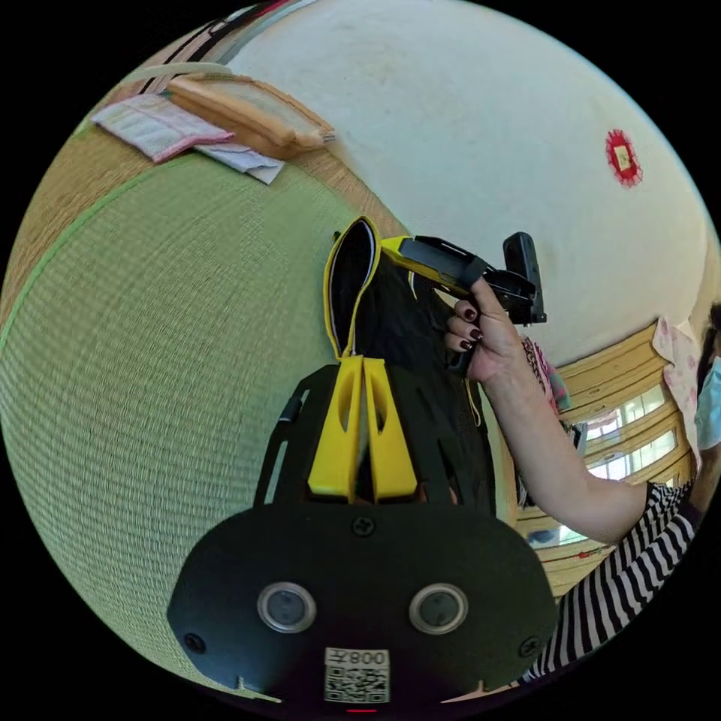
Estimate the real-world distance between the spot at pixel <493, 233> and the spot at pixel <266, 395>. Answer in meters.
0.769 m
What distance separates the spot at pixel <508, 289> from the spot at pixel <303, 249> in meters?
0.228 m
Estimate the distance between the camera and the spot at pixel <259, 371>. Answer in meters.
0.135 m
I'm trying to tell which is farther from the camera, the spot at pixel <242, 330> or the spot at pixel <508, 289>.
the spot at pixel <508, 289>
